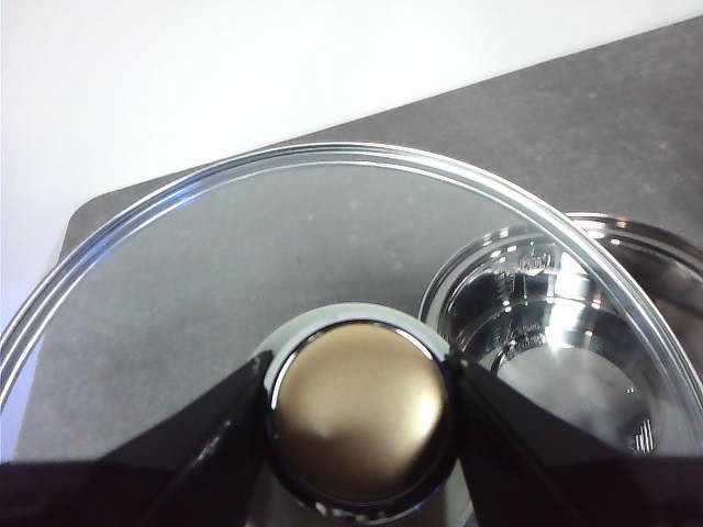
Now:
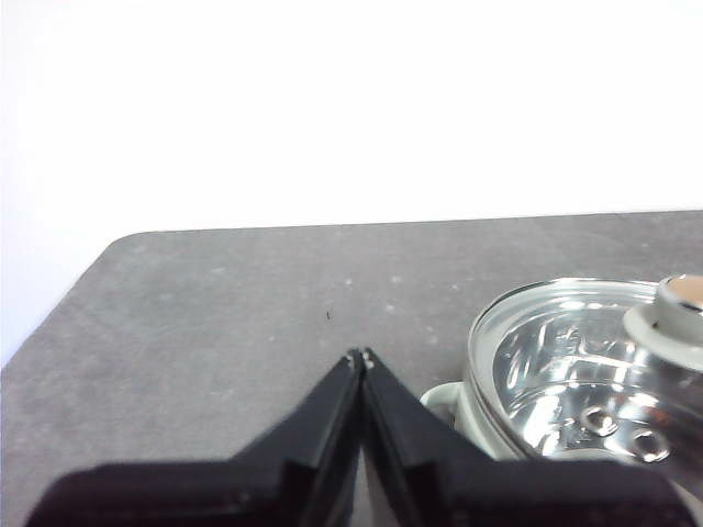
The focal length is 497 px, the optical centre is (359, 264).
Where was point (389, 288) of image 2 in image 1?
[349, 214]
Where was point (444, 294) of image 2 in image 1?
[401, 209]
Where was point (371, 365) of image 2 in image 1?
on the gripper
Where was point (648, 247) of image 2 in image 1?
[595, 98]
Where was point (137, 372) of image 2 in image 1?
[146, 362]
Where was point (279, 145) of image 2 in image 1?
[200, 82]
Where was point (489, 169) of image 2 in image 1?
[425, 45]
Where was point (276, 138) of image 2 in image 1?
[194, 76]
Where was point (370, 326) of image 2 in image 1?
[338, 263]
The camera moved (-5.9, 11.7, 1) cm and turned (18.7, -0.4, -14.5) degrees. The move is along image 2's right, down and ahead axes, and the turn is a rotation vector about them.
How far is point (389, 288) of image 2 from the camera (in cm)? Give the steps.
Match in image 1: (349, 214)
Lens distortion: small
Corrected for the turn = (349, 214) rotated by (-18.7, 0.4, 14.5) degrees = (345, 376)
Disparity in y = 376 − 288 = 88 px
Pixels from centre = 376 − 264 = 112 px
Depth = (focal length × move down − pixels from centre × move ahead) / disparity = (497 × 11.7 − 112 × 1) / 88 = (5814.9 − 112) / 88 = 5702.9 / 88 = 64.8 cm
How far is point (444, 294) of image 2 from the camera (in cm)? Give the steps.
Match in image 1: (401, 209)
Lens distortion: small
Corrected for the turn = (401, 209) rotated by (-18.7, 0.4, 14.5) degrees = (397, 385)
Disparity in y = 385 − 294 = 91 px
Pixels from centre = 385 − 264 = 121 px
Depth = (focal length × move down − pixels from centre × move ahead) / disparity = (497 × 11.7 − 121 × 1) / 91 = (5814.9 − 121) / 91 = 5693.9 / 91 = 62.6 cm
